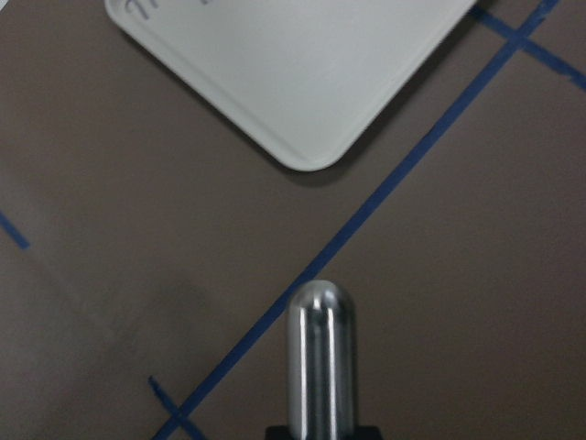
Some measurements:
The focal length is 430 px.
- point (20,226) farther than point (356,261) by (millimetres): 66
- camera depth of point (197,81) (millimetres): 366
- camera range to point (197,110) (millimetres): 360
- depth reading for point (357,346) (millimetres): 328
